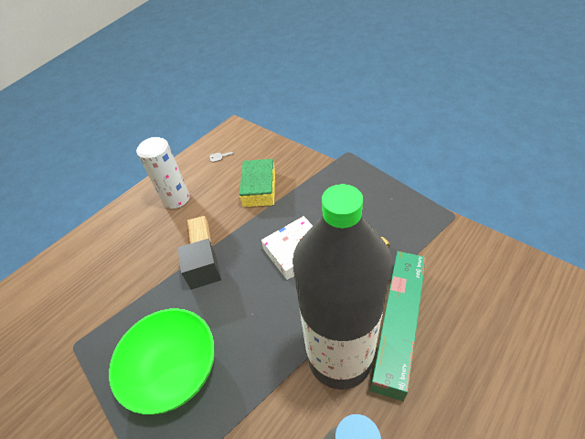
the bottle at [341, 289] to the can at [164, 172] dist: 0.46 metres
less depth (the can at [164, 172] vs the bottle at [341, 289]): The bottle
the sponge at [257, 183] camera range: 0.70 metres
closer to viewer the bowl at [162, 361] vs point [180, 185]: The bowl at [162, 361]
more remote of point [389, 388] and point [148, 360]: Point [148, 360]
